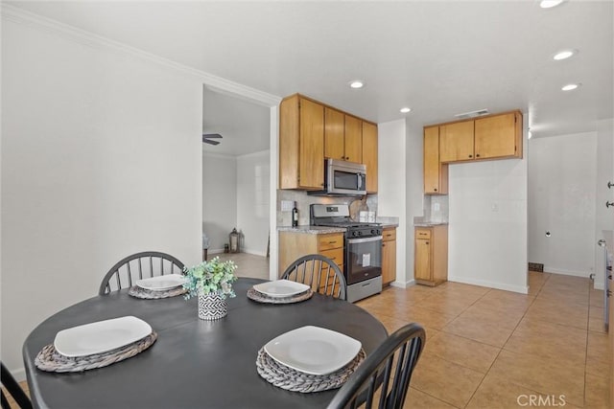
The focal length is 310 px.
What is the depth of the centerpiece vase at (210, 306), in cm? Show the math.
Edges: (197, 306), (226, 306)
Physical size ~ 11.7 cm
Size in pixels = 226 - 197 = 29 px
Depth = focal length * physical size / size in pixels = 310 * 11.7 / 29 = 125.1 cm
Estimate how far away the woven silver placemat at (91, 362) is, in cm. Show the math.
Edges: (35, 356), (154, 343)
Physical size ~ 34.3 cm
Size in pixels = sqrt((154 - 35)**2 + (356 - 343)**2) = 120 px
Depth = focal length * physical size / size in pixels = 310 * 34.3 / 120 = 88.6 cm
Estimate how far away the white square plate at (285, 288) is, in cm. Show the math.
Edges: (252, 288), (310, 288)
Physical size ~ 29.4 cm
Size in pixels = 310 - 252 = 58 px
Depth = focal length * physical size / size in pixels = 310 * 29.4 / 58 = 157.1 cm
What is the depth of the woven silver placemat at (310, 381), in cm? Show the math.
Edges: (256, 360), (363, 361)
Physical size ~ 28.3 cm
Size in pixels = sqrt((363 - 256)**2 + (361 - 360)**2) = 107 px
Depth = focal length * physical size / size in pixels = 310 * 28.3 / 107 = 82.0 cm
